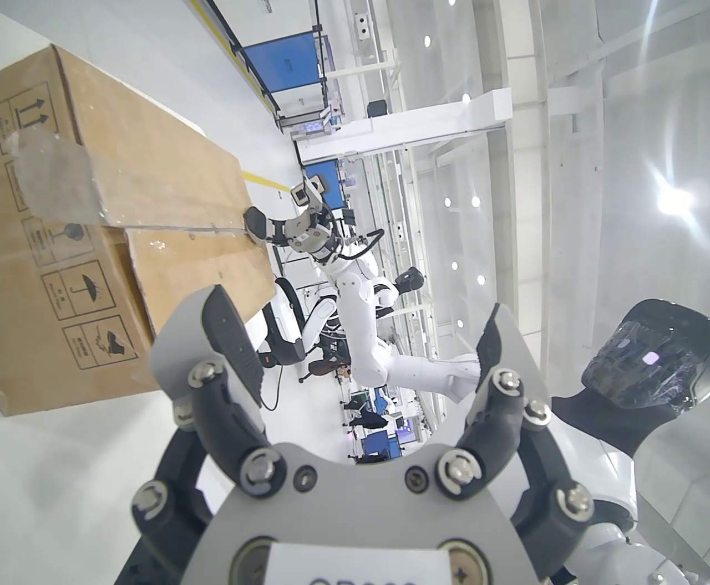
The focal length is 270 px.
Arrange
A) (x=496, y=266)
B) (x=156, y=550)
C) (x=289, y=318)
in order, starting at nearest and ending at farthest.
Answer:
(x=156, y=550) → (x=289, y=318) → (x=496, y=266)

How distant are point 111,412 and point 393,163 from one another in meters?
8.258

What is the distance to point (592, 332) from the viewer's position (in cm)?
618.3

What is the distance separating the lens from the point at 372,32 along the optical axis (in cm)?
570.9

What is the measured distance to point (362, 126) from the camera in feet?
20.406

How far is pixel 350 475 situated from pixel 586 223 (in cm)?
804.7

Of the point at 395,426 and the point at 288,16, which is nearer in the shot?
the point at 288,16

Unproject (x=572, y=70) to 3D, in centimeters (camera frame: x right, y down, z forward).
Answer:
(448.0, -476.0, 512.4)

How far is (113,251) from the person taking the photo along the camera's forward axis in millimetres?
165

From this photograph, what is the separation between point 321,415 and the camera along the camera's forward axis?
12.439 feet

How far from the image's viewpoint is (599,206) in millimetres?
5607

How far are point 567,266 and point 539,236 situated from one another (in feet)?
3.390

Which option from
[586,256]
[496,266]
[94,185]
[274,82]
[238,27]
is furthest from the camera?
[496,266]

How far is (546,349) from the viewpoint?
7.297 meters

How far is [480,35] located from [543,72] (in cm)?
176.1

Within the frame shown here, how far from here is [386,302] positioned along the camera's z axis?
2.054m

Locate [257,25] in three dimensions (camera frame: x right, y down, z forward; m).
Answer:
(-1.133, -2.874, 2.649)

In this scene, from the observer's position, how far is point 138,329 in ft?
0.570

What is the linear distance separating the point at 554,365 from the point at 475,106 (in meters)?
7.045

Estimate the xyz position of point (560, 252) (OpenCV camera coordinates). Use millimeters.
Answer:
(5089, -1043, 6659)

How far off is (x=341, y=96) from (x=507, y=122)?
403.1 centimetres

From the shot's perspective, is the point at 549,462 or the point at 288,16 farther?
the point at 288,16

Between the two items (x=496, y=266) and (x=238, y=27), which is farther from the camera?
(x=496, y=266)
